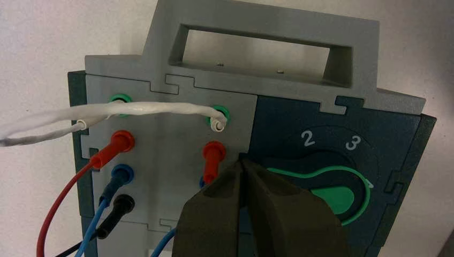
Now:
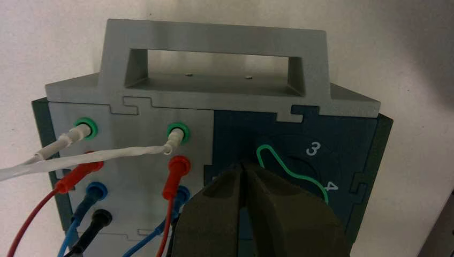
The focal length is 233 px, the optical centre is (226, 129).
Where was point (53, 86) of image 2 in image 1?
[93, 58]
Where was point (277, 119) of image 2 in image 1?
[320, 109]
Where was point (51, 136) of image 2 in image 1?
hidden
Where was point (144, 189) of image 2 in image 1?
[173, 176]
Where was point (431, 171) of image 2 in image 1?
[450, 182]
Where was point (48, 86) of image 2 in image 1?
[88, 58]
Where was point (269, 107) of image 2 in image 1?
[314, 96]
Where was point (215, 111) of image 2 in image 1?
[258, 97]
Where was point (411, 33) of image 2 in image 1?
[441, 41]
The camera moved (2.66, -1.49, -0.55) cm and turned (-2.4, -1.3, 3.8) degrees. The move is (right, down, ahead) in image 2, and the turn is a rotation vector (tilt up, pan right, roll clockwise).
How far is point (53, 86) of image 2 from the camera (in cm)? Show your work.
Match in image 1: (93, 58)
Lens distortion: small
Without the rotation = (93, 58) rotated by (2.4, 1.3, -3.8) degrees = (94, 57)
Disparity in x = 94 - 53 = 41 px
Pixels from centre = 94 - 226 = -132 px
Depth = (focal length · move right - pixels from centre · move ahead) / disparity = (233 · 2.66 - (-132) · (-0.55)) / 41 = (619.78 - 72.6) / 41 = 547.18 / 41 = 13.3 cm
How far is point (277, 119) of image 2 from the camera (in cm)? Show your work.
Match in image 1: (320, 109)
Lens distortion: small
Without the rotation = (320, 109) rotated by (2.4, 1.3, -3.8) degrees = (325, 92)
Disparity in x = 325 - 277 = 48 px
Pixels from centre = 325 - 226 = 99 px
Depth = (focal length · move right - pixels from centre · move ahead) / disparity = (233 · 2.66 - 99 · (-0.55)) / 48 = (619.78 - (-54.45)) / 48 = 674.23 / 48 = 14.0 cm
